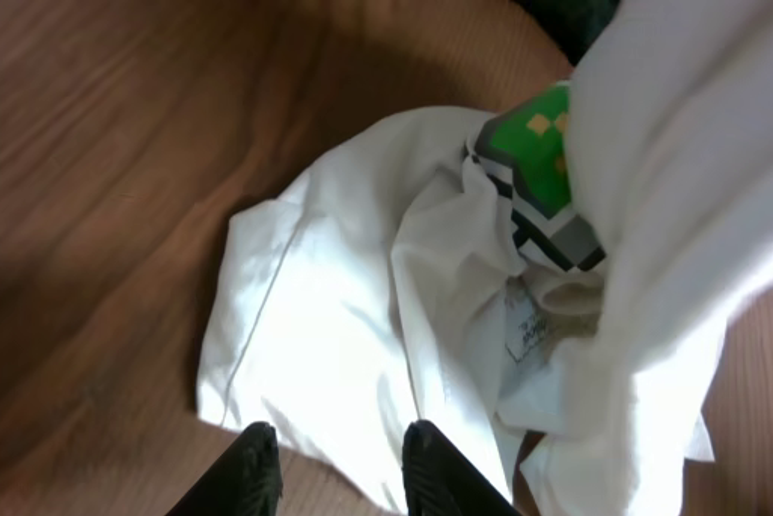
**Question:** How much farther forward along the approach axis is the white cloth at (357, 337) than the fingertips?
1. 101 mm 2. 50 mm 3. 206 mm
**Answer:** 1

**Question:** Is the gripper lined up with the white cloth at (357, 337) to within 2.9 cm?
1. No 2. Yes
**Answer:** 1

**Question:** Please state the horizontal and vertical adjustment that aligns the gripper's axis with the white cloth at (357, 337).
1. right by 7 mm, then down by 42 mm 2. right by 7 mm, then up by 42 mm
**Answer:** 1

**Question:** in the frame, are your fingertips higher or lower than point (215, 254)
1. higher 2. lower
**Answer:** 2

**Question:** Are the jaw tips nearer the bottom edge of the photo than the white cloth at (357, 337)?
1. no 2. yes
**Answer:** 2

